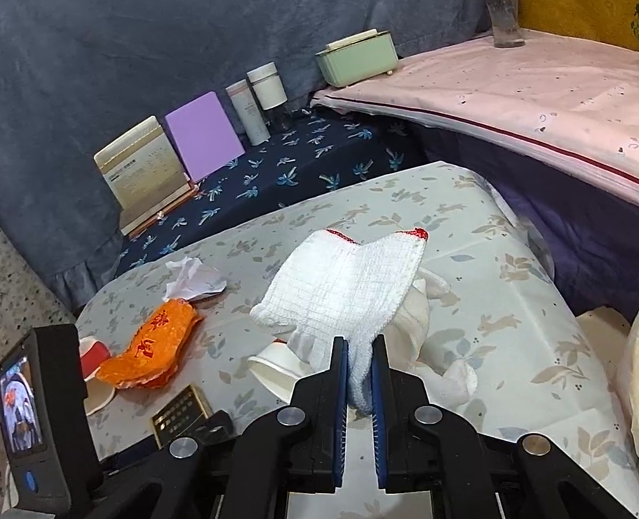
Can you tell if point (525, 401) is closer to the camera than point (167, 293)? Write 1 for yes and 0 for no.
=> 1
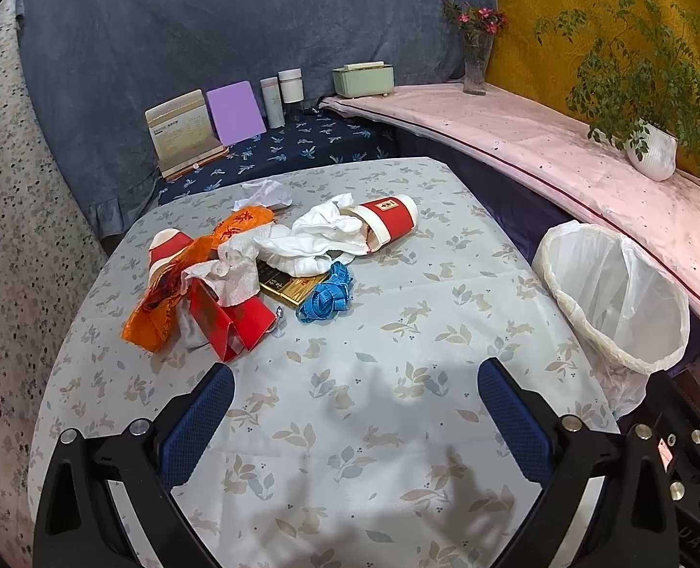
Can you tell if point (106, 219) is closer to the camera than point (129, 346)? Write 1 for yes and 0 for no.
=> 0
